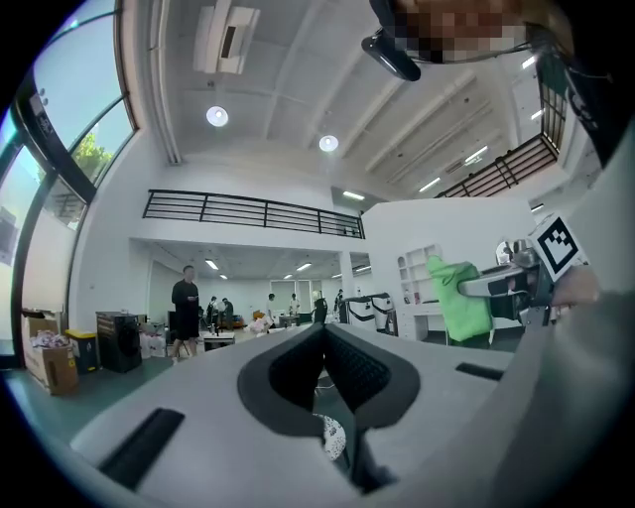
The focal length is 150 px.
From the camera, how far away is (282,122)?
3.609m

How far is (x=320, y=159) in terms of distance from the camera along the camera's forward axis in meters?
4.830

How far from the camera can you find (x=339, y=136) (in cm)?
429.2

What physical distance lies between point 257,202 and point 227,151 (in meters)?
1.970

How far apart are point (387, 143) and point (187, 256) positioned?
7.928m

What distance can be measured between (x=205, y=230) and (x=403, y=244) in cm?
437.9

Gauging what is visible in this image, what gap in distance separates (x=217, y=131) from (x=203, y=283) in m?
6.252

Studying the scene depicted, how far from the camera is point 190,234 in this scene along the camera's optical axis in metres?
2.476

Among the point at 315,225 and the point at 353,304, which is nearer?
the point at 353,304

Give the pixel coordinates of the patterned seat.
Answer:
[334,438]

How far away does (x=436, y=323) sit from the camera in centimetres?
241.3

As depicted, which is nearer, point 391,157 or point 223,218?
point 223,218

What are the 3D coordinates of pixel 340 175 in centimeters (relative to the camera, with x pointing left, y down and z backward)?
(-79.3, -279.2, -505.3)

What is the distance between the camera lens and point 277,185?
13.033 feet

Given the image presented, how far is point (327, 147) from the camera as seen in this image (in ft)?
11.450

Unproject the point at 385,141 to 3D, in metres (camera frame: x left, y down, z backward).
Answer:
(-2.436, -4.053, -4.473)

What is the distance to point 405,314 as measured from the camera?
2505 millimetres

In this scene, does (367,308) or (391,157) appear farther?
(391,157)
